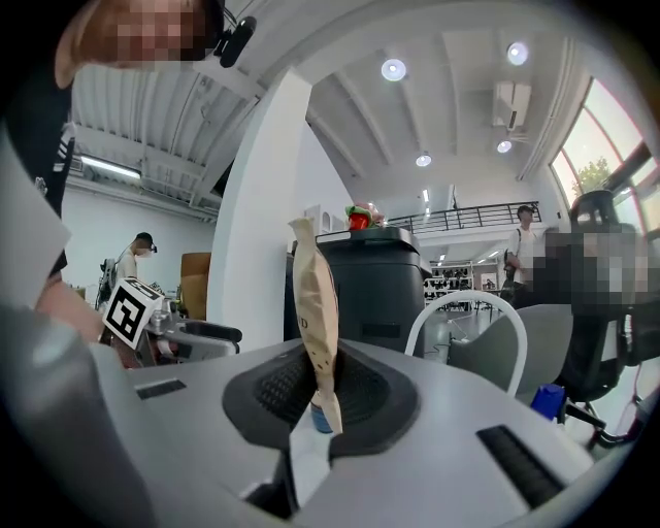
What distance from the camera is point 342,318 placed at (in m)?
0.513

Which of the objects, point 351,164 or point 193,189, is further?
point 351,164

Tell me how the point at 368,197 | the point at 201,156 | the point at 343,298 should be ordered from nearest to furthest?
the point at 343,298
the point at 201,156
the point at 368,197

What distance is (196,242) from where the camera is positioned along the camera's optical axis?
323.6cm

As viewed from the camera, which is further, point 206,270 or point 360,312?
point 206,270

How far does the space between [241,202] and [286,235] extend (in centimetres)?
22.1

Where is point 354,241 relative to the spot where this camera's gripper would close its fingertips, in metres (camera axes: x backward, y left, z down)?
(-0.382, -0.086, -0.110)

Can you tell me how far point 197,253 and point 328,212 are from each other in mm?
1710

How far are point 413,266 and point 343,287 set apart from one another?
0.245 metres

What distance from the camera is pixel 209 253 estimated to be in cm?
125.5

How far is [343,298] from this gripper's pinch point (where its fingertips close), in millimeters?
431

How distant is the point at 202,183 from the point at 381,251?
307.4 centimetres

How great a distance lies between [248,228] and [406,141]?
5.977 m

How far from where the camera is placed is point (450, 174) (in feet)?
14.436

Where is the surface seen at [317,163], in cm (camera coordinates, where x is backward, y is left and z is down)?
(-251.5, 21.7, -171.7)

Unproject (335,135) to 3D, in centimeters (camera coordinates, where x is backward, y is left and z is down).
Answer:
(-440.9, -21.6, -416.5)

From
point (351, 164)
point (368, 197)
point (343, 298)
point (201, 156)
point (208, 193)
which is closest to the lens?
point (343, 298)

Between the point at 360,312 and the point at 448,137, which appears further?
the point at 448,137

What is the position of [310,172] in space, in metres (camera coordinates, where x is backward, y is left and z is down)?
(-2.335, 0.299, -1.417)

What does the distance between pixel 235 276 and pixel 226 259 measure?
6.2 centimetres

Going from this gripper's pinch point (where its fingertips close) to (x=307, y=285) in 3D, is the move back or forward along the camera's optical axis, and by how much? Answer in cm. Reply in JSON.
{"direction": "back", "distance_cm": 2.6}

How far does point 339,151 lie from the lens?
4867 mm

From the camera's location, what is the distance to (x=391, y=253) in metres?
0.489

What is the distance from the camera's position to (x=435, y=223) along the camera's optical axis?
5184mm

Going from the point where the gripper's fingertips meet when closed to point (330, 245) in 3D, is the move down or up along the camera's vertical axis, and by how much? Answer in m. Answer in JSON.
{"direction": "up", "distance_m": 0.101}

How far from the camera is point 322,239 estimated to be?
0.537 m

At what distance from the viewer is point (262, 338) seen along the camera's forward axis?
0.495 m
